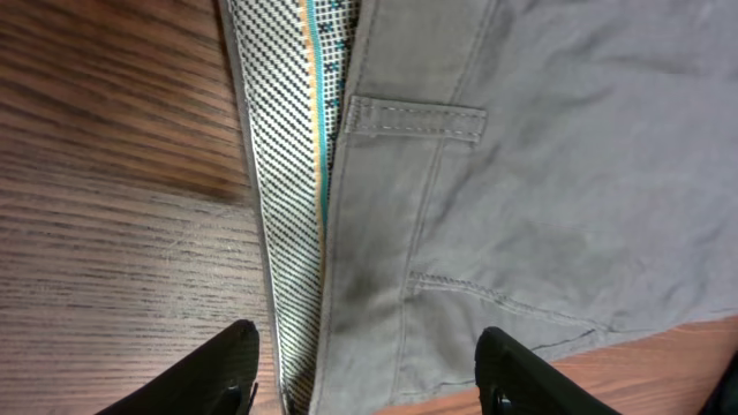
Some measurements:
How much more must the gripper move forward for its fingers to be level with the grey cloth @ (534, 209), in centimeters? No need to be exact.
~8 centimetres
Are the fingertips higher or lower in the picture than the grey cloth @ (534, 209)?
lower
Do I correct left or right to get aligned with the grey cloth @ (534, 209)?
right
